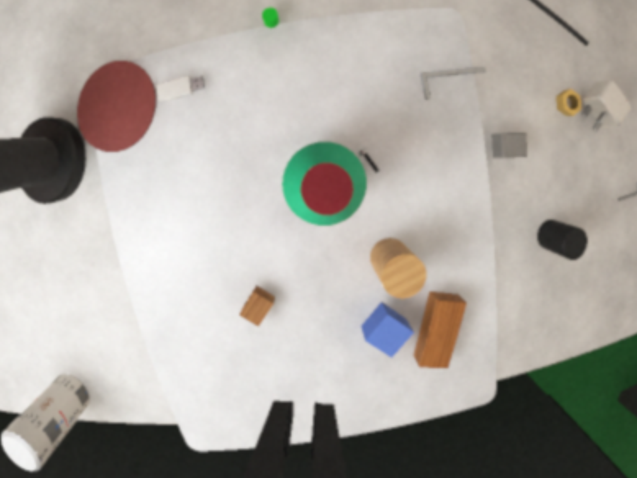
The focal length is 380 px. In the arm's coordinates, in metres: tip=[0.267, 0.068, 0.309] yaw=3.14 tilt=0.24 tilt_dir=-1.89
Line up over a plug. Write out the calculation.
Plug: at (179, 87)
Spot straight below the gripper: (307, 251)
Gap right in the image ≈ -0.123 m
Gap up in the image ≈ 0.153 m
Image right, in the arm's axes = (cos(yaw), sin(yaw)) = (cos(3.14), sin(3.14)) = (-1.000, 0.002)
Image up, in the arm's axes = (-sin(yaw), cos(yaw)) = (-0.002, -1.000)
Move = gap right × image right + gap up × image up = -0.123 × (-1.000, 0.002) + 0.153 × (-0.002, -1.000) = (0.123, -0.153) m
New position = tip + move = (0.267, 0.068) + (0.123, -0.153) = (0.390, -0.085) m
Distance to move = √(0.123² + (-0.153)²) = 0.196 m
Lined up already (within 0.02 m)? 0.196 ≥ 0.02, so no
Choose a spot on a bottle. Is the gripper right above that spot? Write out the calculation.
Bottle: at (325, 184)
Spot straight below the gripper: (307, 251)
Gap right in the image ≈ 0.010 m
Gap up in the image ≈ 0.074 m
Image right, in the arm's axes = (cos(yaw), sin(yaw)) = (cos(3.14), sin(3.14)) = (-1.000, 0.002)
Image up, in the arm's axes = (-sin(yaw), cos(yaw)) = (-0.002, -1.000)
Move = gap right × image right + gap up × image up = 0.010 × (-1.000, 0.002) + 0.074 × (-0.002, -1.000) = (-0.010, -0.074) m
New position = tip + move = (0.267, 0.068) + (-0.010, -0.074) = (0.257, -0.006) m
Distance to move = √((-0.010)² + (-0.074)²) = 0.075 m
Lined up (within 0.02 m)? 0.075 ≥ 0.02, so no
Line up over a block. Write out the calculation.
Block: at (257, 306)
Spot straight below the gripper: (307, 251)
Gap right in the image ≈ -0.045 m
Gap up in the image ≈ -0.049 m
Image right, in the arm's axes = (cos(yaw), sin(yaw)) = (cos(3.14), sin(3.14)) = (-1.000, 0.002)
Image up, in the arm's axes = (-sin(yaw), cos(yaw)) = (-0.002, -1.000)
Move = gap right × image right + gap up × image up = -0.045 × (-1.000, 0.002) + (-0.049) × (-0.002, -1.000) = (0.045, 0.049) m
New position = tip + move = (0.267, 0.068) + (0.045, 0.049) = (0.312, 0.117) m
Distance to move = √(0.045² + 0.049²) = 0.067 m
Lined up already (within 0.02 m)? 0.067 ≥ 0.02, so no
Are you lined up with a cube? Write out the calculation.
Cube: at (387, 329)
Spot straight below the gripper: (307, 251)
Gap right in the image ≈ 0.075 m
Gap up in the image ≈ -0.065 m
Image right, in the arm's axes = (cos(yaw), sin(yaw)) = (cos(3.14), sin(3.14)) = (-1.000, 0.002)
Image up, in the arm's axes = (-sin(yaw), cos(yaw)) = (-0.002, -1.000)
Move = gap right × image right + gap up × image up = 0.075 × (-1.000, 0.002) + (-0.065) × (-0.002, -1.000) = (-0.075, 0.065) m
New position = tip + move = (0.267, 0.068) + (-0.075, 0.065) = (0.192, 0.133) m
Distance to move = √((-0.075)² + 0.065²) = 0.099 m
Lined up (within 0.02 m)? 0.099 ≥ 0.02, so no
